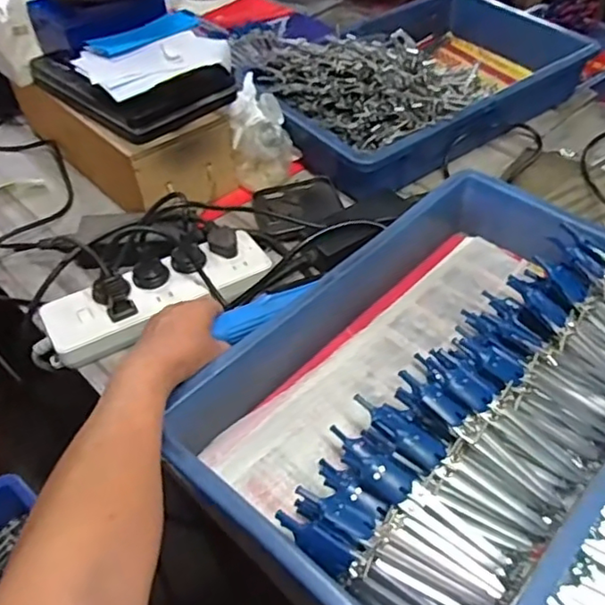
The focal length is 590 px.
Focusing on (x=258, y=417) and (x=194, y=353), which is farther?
(x=258, y=417)

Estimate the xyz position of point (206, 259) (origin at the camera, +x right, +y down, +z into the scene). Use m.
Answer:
(-0.102, -0.045, 0.644)

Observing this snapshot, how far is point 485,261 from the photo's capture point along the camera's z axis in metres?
0.644

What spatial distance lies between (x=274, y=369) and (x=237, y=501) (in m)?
0.184

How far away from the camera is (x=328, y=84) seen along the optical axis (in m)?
0.791

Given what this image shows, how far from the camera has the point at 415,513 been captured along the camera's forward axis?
40.7cm

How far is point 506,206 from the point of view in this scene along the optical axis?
0.617 m

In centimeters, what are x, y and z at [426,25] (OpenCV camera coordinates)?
(20.9, -46.4, 102.1)

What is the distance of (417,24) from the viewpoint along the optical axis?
102.3 cm

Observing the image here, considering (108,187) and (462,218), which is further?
(108,187)

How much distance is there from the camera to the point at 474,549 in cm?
40.3

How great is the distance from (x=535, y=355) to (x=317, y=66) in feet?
1.662

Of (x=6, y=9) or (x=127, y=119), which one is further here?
(x=6, y=9)

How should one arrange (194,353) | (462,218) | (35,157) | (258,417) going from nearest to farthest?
1. (194,353)
2. (258,417)
3. (462,218)
4. (35,157)

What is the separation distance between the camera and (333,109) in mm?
793

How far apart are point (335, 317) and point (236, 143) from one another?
11.57 inches

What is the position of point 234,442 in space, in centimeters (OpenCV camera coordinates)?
(-5.9, 12.1, 51.0)

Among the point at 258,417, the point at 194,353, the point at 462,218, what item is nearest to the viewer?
the point at 194,353

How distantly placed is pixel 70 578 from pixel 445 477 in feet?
0.859

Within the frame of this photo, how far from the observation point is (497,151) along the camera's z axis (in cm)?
82.0

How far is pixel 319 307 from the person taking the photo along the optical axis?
0.595 meters

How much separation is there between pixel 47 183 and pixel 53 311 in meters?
0.299

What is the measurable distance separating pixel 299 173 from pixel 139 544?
0.584 meters
